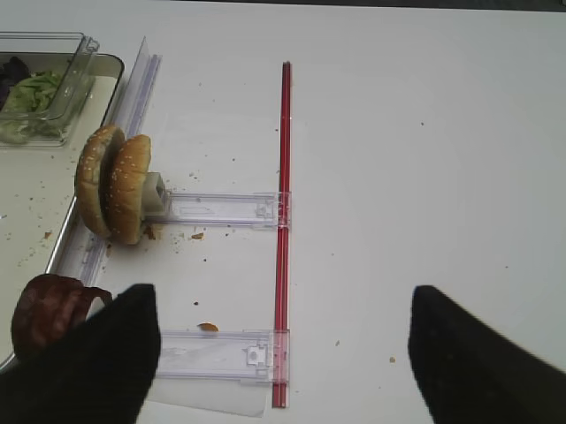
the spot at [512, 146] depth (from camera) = 470 mm
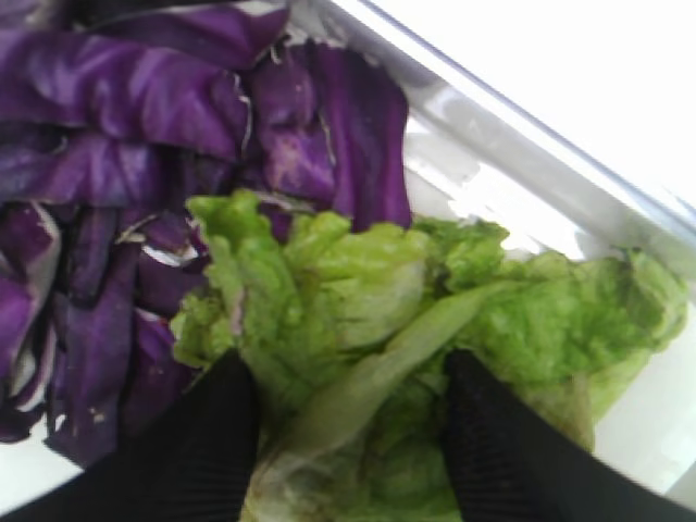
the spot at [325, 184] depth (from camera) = 122 mm
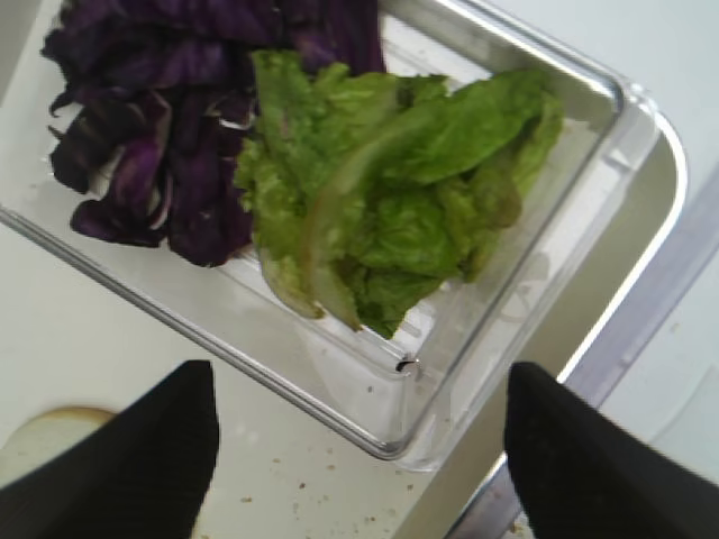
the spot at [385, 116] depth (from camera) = 180 mm
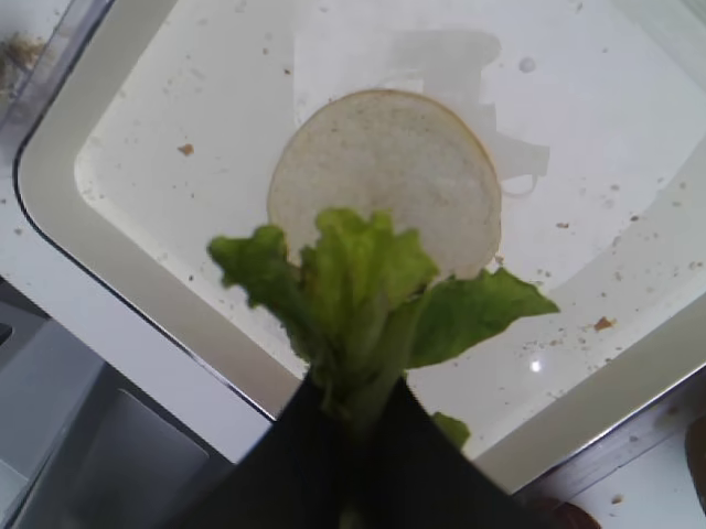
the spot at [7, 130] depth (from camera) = 216 mm
